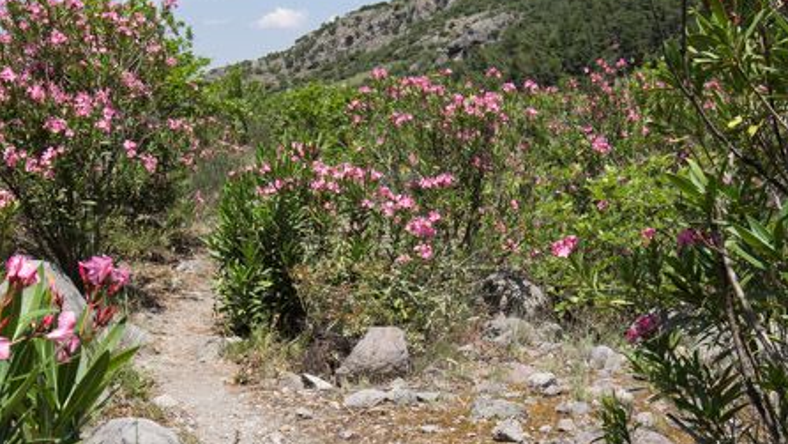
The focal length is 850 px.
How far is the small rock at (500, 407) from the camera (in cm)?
474.6
